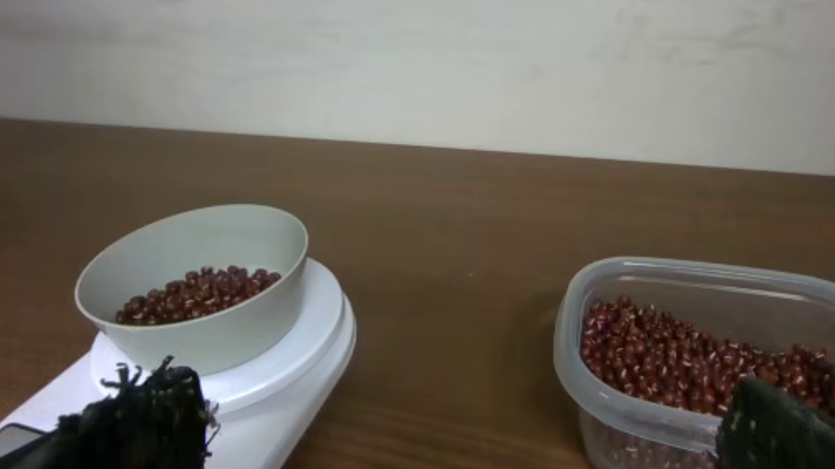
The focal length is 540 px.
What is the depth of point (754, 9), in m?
0.52
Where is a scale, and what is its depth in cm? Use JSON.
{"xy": [270, 391], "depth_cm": 28.3}
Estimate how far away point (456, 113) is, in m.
0.64
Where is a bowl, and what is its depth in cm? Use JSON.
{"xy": [246, 236], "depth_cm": 35.5}
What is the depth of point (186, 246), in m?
0.35
